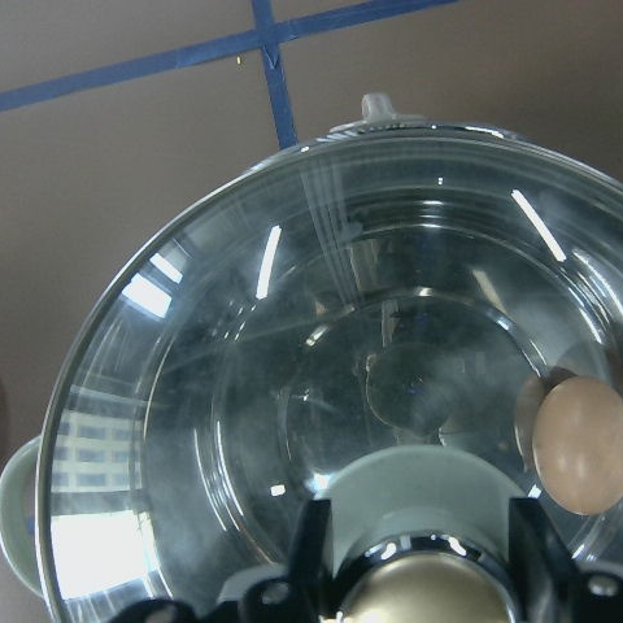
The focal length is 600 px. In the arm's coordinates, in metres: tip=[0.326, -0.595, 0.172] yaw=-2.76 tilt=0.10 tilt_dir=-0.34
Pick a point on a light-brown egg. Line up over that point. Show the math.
Light-brown egg: pixel (586, 457)
Spot straight below the gripper: (419, 533)
Gap right in the image ≈ 0.069 m
Gap up in the image ≈ -0.006 m, ignoring height (the point only appears above the landing spot because of the viewpoint)
Image right, in the arm's axes = (cos(yaw), sin(yaw)) = (cos(-2.76), sin(-2.76)) = (-0.928, -0.372)
Image up, in the arm's axes = (-sin(yaw), cos(yaw)) = (0.372, -0.928)
Move = gap right · image right + gap up · image up = 0.069 · (-0.928, -0.372) + (-0.006) · (0.372, -0.928) = (-0.066, -0.020) m
Target = tip + move = (0.326, -0.595) + (-0.066, -0.020) = (0.260, -0.615) m
Distance to move = √((-0.066)² + (-0.020)²) = 0.069 m
Lined up to begin with (within 0.02 m)? 0.069 ≥ 0.02, so no
